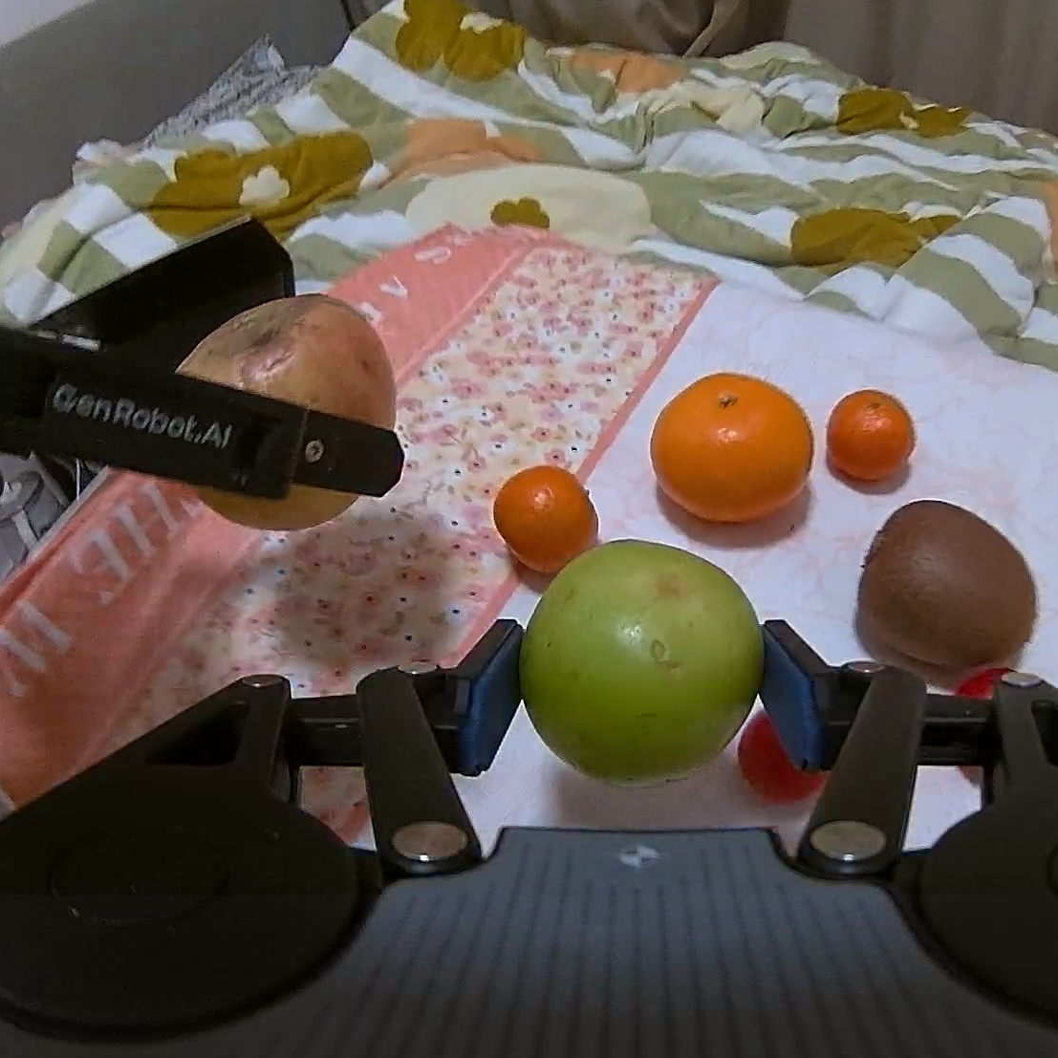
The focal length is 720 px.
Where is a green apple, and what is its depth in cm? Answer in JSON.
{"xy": [644, 647], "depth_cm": 11.2}
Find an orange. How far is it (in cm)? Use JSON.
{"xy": [729, 441], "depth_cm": 24.2}
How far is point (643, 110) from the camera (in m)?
0.91
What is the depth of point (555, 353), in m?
0.34
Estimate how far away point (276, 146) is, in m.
0.89
